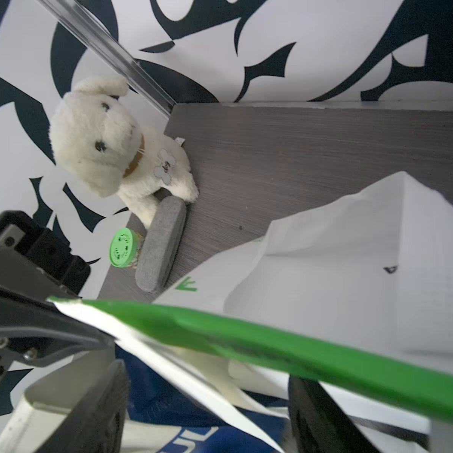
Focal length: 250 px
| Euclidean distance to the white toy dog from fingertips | 31.0 centimeters |
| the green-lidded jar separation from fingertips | 39.5 centimeters |
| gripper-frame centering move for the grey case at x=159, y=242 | 9.4 centimeters left; 11.9 centimeters down |
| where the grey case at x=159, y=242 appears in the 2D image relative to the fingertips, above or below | above |
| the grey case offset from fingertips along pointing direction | 30.2 centimeters |
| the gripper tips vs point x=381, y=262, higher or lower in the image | lower |
